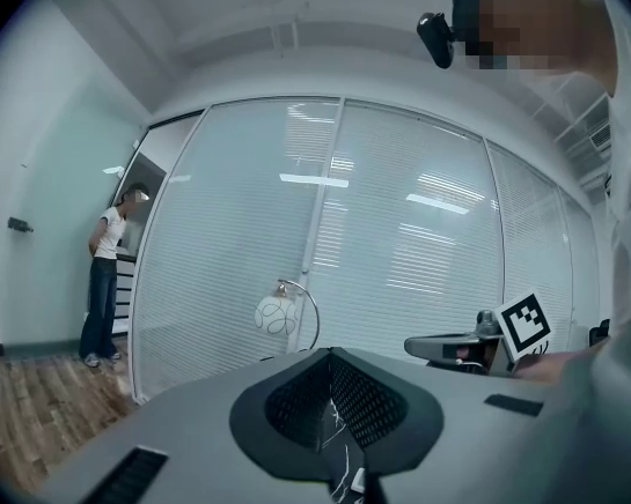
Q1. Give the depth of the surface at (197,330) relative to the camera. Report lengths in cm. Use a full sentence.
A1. The surface at (197,330) lies at roughly 77 centimetres from the camera.

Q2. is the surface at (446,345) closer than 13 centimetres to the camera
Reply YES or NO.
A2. NO

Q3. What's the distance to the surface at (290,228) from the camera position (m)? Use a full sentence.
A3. In camera coordinates, the surface at (290,228) has a depth of 0.84 metres.

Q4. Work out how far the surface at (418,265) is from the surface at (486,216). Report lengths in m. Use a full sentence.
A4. The direct distance between the surface at (418,265) and the surface at (486,216) works out to 0.60 metres.

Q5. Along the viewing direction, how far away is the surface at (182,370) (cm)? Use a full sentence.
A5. In camera coordinates, the surface at (182,370) has a depth of 73 centimetres.

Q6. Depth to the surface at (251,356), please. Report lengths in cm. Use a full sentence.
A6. The surface at (251,356) has a depth from the camera of 72 centimetres.

